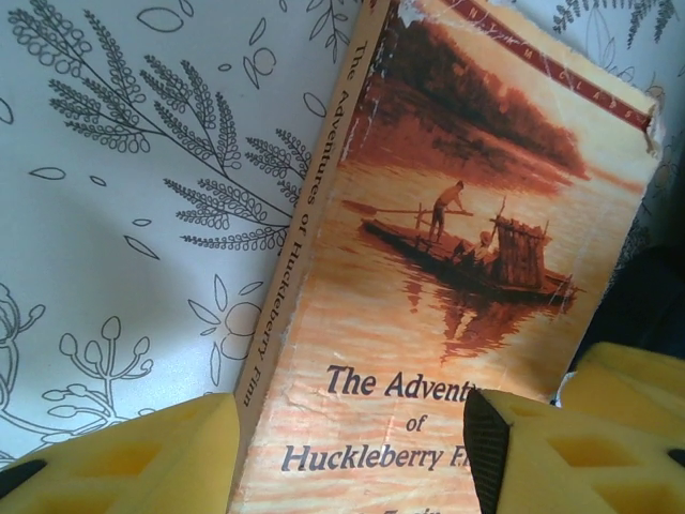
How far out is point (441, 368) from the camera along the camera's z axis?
129mm

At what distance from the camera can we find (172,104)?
9.4 centimetres

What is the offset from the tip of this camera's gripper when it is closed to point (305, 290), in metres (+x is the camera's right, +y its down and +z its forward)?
(-0.012, -0.026, 0.008)

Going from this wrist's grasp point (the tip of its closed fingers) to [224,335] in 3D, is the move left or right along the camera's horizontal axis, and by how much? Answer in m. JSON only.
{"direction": "left", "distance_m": 0.035}

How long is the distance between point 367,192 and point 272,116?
0.03 metres

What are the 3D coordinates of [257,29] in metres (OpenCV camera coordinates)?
(-0.021, -0.054, 0.098)

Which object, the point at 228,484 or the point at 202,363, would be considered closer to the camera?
the point at 228,484

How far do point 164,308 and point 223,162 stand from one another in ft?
0.13

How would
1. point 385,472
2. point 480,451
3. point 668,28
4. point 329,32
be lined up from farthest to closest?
1. point 668,28
2. point 385,472
3. point 329,32
4. point 480,451

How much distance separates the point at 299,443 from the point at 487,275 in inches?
2.87

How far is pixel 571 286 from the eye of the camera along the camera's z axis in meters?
0.14

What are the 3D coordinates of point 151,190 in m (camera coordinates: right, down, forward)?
(-0.045, -0.016, 0.096)

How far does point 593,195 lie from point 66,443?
15.0cm

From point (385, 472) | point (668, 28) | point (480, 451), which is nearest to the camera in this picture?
point (480, 451)

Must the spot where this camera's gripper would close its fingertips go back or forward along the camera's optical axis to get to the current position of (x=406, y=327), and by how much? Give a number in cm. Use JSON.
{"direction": "forward", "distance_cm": 2.5}

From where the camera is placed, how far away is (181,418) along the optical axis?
0.08 metres

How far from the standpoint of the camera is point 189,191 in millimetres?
100

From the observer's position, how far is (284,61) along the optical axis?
0.10 metres

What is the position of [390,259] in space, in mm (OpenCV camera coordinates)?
(12, 1, 110)

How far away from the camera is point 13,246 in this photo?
87 millimetres

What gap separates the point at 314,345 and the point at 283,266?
0.02 meters

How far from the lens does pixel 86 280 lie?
0.310 ft

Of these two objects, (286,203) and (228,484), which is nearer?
(228,484)

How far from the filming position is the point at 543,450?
2.52 inches

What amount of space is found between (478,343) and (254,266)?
7.4 centimetres

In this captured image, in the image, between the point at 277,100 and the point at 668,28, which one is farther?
the point at 668,28

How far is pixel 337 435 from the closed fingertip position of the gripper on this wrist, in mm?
29
